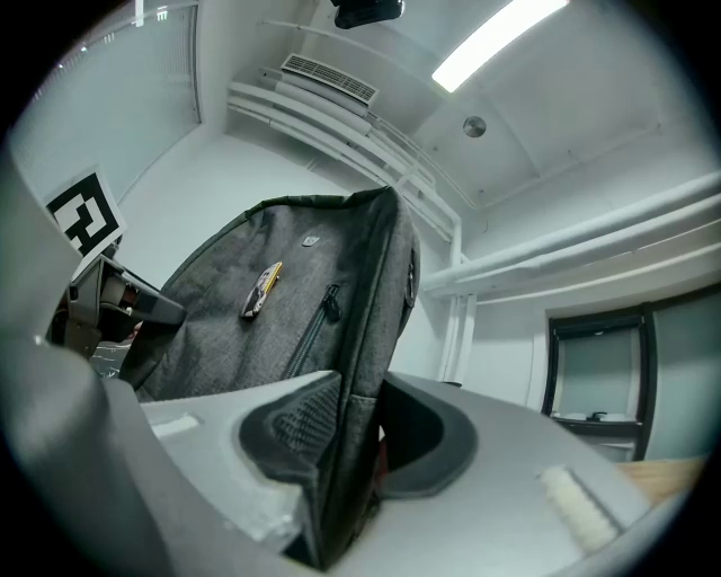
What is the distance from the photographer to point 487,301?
1.491 m

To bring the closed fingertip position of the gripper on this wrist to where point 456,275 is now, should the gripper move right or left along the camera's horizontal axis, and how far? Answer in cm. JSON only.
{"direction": "right", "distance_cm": 85.1}

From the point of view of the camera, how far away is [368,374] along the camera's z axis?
9.5cm

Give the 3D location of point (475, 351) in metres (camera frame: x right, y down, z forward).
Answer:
(1.066, 0.614, 1.371)

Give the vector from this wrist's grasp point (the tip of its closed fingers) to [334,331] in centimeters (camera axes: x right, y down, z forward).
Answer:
(-1.5, -1.7, 2.3)

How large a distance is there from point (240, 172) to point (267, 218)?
1700 mm

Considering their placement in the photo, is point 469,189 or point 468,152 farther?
point 469,189

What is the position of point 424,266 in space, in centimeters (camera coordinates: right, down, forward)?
(75.0, -23.4, 199.4)

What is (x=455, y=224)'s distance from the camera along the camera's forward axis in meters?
1.688

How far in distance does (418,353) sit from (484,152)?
7.854 ft

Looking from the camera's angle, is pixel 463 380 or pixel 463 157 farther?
pixel 463 157

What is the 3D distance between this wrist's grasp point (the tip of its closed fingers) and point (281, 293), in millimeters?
94

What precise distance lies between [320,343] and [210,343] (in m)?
0.117

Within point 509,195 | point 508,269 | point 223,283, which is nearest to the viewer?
point 223,283

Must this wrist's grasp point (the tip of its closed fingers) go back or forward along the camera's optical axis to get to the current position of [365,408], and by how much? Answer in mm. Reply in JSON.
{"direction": "back", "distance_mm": 19}

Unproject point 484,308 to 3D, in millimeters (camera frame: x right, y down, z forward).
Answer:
(1225, 225, 1483)

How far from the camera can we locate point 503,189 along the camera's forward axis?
62.34 inches

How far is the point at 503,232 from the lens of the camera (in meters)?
1.457

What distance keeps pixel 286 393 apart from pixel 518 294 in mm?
1887

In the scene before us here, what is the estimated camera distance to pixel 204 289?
15.2 centimetres

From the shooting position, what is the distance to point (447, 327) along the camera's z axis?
5.226ft

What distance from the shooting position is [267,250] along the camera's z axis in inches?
7.51

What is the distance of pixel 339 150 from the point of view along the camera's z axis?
136.4 centimetres

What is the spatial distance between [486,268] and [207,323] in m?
1.535

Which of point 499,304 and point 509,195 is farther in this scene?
point 509,195

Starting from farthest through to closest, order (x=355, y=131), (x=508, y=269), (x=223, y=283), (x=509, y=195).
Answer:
(x=509, y=195), (x=355, y=131), (x=508, y=269), (x=223, y=283)

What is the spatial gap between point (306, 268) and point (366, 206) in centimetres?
10.1
